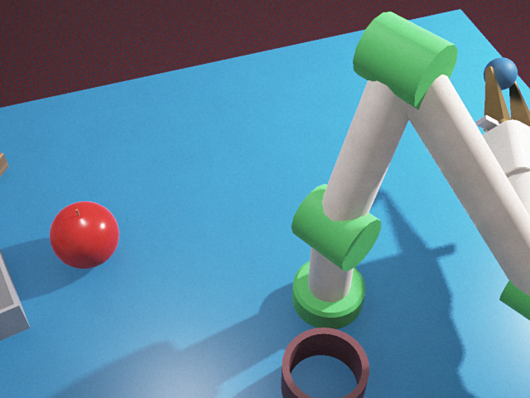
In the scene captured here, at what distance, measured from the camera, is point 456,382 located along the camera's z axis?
787 mm

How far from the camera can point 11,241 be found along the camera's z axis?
2.992 feet

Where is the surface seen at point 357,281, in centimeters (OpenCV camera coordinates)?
(10.7, 9.6, 83.1)

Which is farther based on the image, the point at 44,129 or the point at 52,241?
the point at 44,129

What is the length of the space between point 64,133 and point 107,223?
248 mm

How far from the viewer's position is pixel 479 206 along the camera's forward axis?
67.7 cm

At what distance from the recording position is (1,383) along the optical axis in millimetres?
787

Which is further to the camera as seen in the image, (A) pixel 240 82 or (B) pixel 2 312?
(A) pixel 240 82

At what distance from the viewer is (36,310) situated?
847 millimetres

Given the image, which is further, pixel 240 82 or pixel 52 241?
pixel 240 82

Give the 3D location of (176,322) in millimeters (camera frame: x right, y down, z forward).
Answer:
(-103, 144, 836)

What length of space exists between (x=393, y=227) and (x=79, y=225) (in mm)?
394

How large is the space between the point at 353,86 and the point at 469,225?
30.0cm

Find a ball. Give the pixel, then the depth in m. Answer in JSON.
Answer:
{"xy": [503, 71], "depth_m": 0.860}

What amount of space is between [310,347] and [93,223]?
0.290 m

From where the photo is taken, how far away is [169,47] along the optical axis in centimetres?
213.0

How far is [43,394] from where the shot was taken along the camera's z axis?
2.555ft

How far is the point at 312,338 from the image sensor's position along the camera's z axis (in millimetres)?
777
